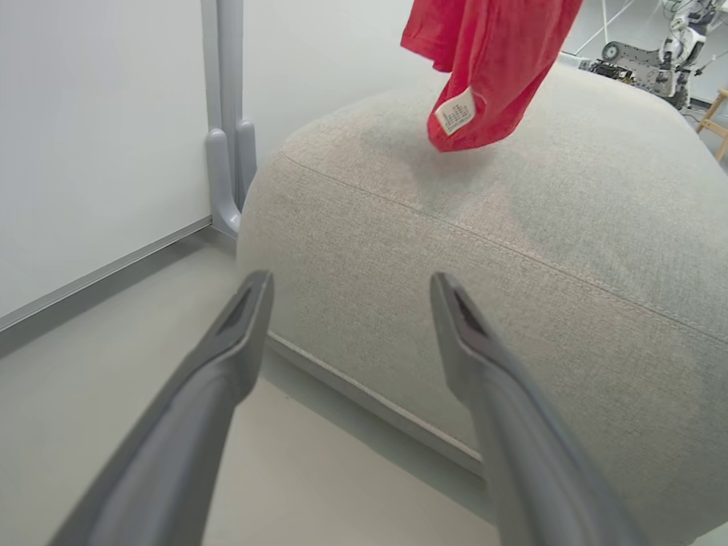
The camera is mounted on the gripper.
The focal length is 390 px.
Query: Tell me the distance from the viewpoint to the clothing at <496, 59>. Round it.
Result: 12in
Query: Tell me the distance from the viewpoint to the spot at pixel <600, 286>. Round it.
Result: 12in
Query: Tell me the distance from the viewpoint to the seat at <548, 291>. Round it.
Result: 13in
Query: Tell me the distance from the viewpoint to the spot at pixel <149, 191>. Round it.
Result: 23in
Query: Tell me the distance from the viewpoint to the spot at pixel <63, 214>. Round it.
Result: 19in
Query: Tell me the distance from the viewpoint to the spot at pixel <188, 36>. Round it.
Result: 21in
